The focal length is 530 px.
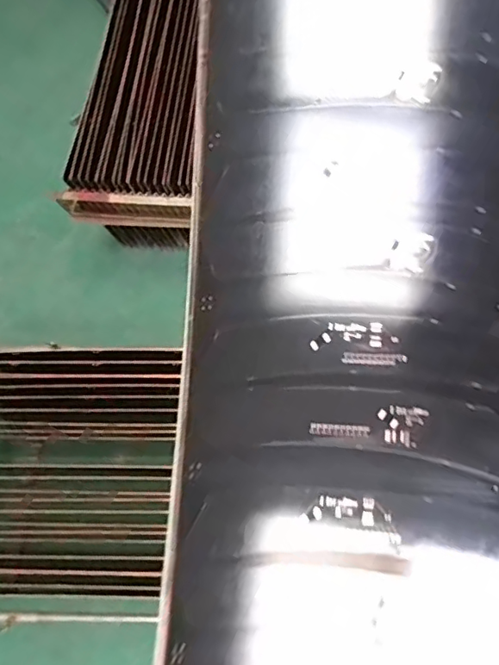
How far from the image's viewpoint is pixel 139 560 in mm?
727

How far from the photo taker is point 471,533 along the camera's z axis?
33.2cm

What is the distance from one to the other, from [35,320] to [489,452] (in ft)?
3.362

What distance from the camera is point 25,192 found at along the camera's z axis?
48.57 inches

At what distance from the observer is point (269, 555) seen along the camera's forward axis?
372 millimetres

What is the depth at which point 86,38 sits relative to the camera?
54.54 inches

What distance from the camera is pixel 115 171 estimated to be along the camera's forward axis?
3.031ft

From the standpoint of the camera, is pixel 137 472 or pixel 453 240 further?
pixel 137 472

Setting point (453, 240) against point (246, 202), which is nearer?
point (453, 240)

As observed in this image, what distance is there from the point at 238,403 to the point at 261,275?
9.5 centimetres

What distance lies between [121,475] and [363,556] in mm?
487

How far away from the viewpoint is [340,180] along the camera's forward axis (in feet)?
1.229

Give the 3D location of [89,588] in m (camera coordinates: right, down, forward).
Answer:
(-0.199, 0.337, 0.742)

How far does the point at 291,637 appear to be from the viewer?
0.361m

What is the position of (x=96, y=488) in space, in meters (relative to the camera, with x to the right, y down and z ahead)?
(-0.199, 0.217, 0.778)

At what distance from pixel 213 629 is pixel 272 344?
202 millimetres

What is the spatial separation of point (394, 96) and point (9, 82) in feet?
4.156

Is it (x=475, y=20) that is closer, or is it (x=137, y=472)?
(x=475, y=20)

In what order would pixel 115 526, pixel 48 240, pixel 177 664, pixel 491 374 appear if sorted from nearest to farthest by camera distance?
1. pixel 491 374
2. pixel 177 664
3. pixel 115 526
4. pixel 48 240

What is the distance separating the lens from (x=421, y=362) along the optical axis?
0.354 metres

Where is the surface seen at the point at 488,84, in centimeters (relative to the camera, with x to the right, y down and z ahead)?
(17.2, -17.6, 34.8)

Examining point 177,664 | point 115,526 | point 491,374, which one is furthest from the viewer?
point 115,526

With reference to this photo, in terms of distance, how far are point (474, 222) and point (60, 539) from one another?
0.681 metres
